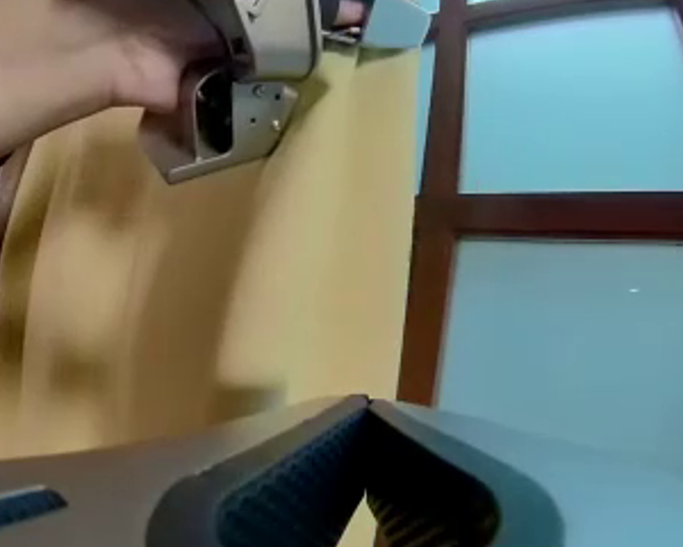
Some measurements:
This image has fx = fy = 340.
- Which of pixel (595, 51) and pixel (292, 51) is at the front, depth-wise?
- pixel (292, 51)
- Is the separation between pixel (483, 349) and the camera under 7.5 in? Yes or no?
- no
- Is pixel (442, 53) less than 6 in from the camera? Yes or no?
- no
- I want the one farther from the camera, pixel (636, 422) or pixel (481, 162).
- pixel (481, 162)
- From the camera, how far is pixel (627, 67)?
- 8.4 in
